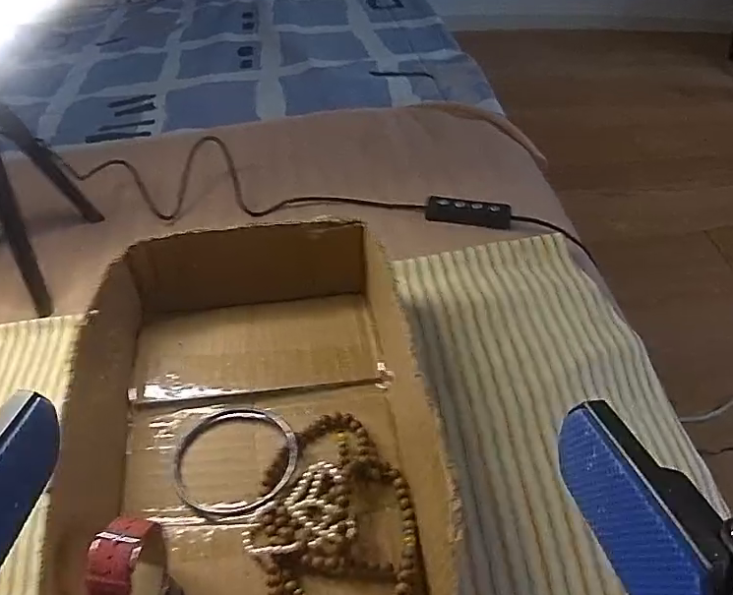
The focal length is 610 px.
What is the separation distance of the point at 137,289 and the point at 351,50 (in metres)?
0.542

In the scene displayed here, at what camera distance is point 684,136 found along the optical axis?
4.019 ft

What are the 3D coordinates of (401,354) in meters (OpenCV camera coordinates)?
(0.019, 0.031, 0.325)

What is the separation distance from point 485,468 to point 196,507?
0.519 feet

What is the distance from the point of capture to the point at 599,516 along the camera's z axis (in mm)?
95

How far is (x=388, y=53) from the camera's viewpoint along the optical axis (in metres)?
0.778

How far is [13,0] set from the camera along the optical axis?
310 mm

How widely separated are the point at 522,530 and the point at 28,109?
30.13 inches

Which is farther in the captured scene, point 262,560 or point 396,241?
point 396,241

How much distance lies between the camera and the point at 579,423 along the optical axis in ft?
0.342

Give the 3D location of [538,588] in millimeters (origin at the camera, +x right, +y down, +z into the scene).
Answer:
(90, 150, 276)

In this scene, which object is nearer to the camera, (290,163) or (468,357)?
(468,357)

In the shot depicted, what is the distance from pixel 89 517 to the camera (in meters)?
0.269

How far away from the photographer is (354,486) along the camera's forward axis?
307mm

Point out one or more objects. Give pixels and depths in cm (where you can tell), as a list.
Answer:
- black tripod (4,177): 38.3 cm
- shallow cardboard box (395,326): 33.6 cm
- red-strapped watch (127,580): 22.1 cm
- metal bangle (237,462)

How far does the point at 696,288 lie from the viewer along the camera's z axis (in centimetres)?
88.7

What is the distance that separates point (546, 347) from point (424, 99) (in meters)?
0.379

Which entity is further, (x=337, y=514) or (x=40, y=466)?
(x=337, y=514)
